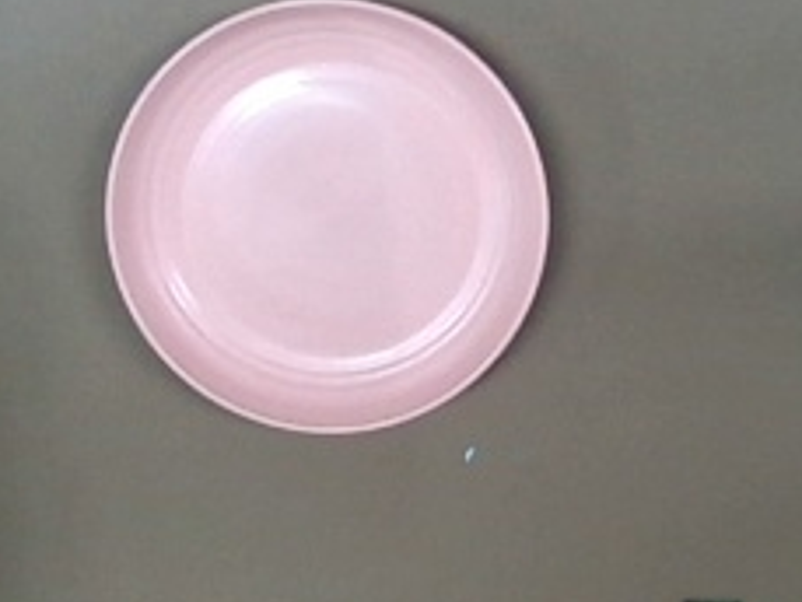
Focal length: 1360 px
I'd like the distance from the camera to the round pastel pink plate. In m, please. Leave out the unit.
0.627
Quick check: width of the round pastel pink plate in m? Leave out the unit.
0.199
